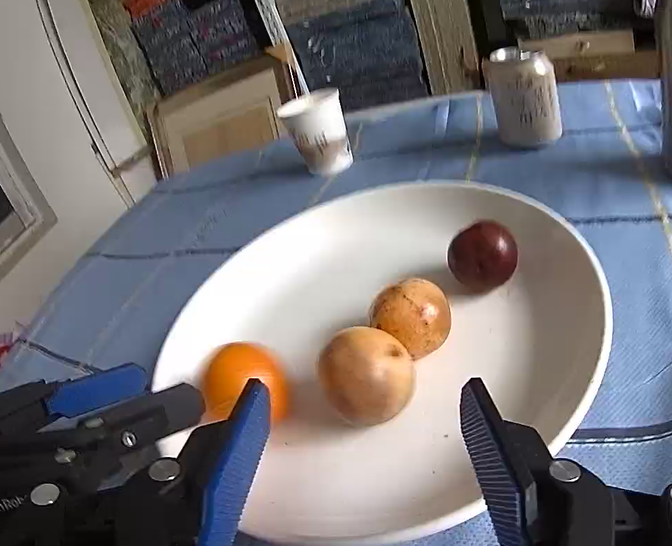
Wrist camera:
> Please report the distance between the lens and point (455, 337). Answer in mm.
220 mm
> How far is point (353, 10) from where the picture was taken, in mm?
1107 mm
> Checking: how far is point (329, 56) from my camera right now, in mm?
1224 mm
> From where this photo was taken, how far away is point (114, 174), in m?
1.412 m
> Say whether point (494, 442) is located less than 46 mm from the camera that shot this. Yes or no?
no
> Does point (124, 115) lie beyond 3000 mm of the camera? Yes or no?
no
